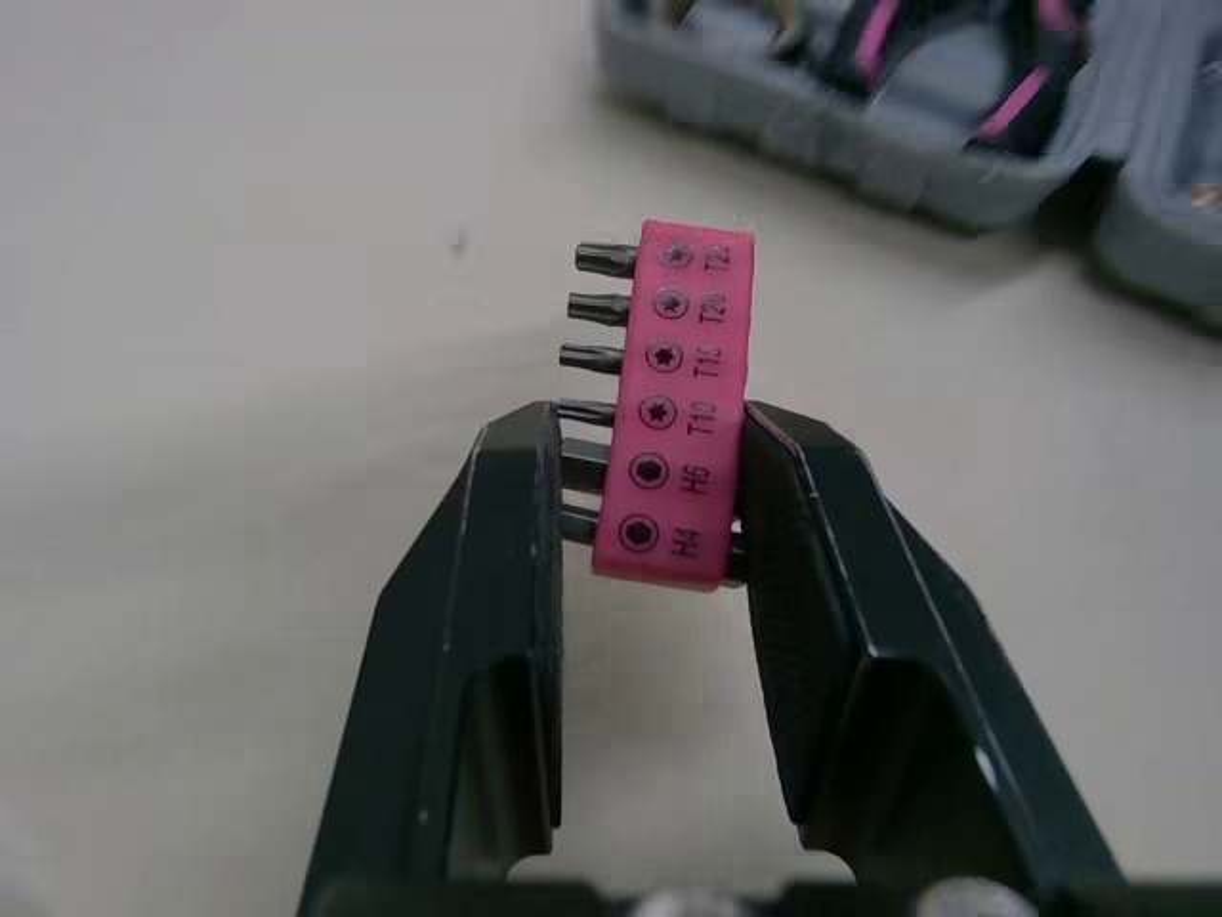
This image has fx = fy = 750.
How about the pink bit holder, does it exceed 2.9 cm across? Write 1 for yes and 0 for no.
0
